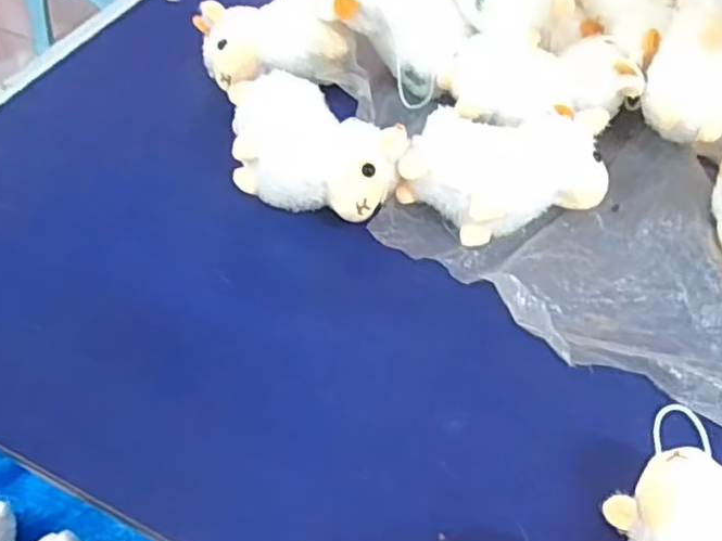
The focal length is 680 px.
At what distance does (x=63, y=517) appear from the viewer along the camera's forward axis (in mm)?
824

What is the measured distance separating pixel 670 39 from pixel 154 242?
1.144 ft

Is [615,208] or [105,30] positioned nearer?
[615,208]

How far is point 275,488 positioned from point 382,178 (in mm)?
185

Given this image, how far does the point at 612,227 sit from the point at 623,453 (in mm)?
155

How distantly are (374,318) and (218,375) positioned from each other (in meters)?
0.094

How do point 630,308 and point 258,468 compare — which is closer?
point 258,468

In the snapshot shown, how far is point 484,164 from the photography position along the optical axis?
1.328ft

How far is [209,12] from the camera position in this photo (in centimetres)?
47.5

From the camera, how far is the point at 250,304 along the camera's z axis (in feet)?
1.356

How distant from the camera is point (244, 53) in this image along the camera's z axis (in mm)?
485

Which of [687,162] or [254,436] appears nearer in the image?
[254,436]

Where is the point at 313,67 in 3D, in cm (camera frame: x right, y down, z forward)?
(-3.4, -14.5, 49.3)

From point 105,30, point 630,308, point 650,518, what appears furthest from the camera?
point 105,30

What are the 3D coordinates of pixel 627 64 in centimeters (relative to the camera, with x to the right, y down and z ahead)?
(16.8, -13.0, 42.9)

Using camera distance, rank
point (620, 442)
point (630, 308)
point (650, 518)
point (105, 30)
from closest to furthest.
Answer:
point (650, 518), point (620, 442), point (630, 308), point (105, 30)

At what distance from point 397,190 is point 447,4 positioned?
146mm

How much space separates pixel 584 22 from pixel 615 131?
0.261ft

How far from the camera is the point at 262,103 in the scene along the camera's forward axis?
16.91 inches

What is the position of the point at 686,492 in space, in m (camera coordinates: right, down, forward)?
(0.134, 0.091, 0.274)

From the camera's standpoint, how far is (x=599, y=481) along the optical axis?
0.331 metres

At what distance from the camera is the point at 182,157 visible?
475 millimetres

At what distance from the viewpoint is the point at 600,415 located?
1.155 feet
